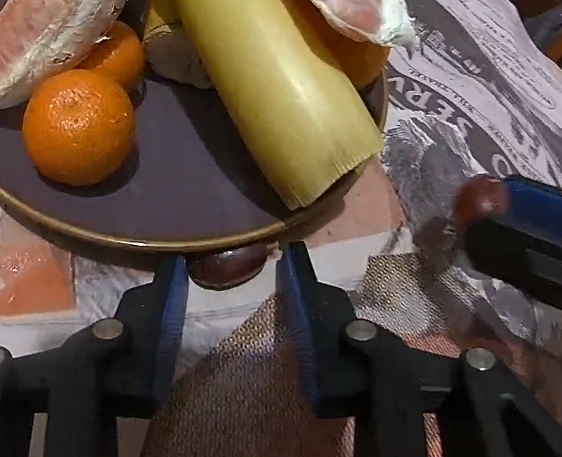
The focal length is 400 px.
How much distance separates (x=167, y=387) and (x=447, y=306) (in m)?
0.103

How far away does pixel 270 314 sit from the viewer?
124 millimetres

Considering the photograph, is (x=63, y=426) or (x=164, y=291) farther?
(x=164, y=291)

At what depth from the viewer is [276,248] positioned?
5.27 inches

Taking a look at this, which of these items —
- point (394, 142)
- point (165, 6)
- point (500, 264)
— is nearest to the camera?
point (500, 264)

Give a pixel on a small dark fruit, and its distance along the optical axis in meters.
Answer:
(225, 266), 0.120 meters

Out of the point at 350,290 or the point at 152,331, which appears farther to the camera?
the point at 350,290

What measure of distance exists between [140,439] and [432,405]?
0.075 m

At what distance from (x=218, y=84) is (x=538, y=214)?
0.112m

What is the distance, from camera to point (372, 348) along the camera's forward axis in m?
0.078

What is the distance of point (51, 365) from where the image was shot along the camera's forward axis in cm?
6.8

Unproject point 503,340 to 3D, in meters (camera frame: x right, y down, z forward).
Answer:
(0.089, 0.048, 0.138)

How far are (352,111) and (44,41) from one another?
9.6cm

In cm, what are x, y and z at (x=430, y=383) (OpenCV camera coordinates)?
(3.0, 3.2, 7.3)

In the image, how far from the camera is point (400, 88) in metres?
0.183

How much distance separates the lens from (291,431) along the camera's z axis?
107 millimetres

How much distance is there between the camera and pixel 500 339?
5.44 inches

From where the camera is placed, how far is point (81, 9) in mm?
96
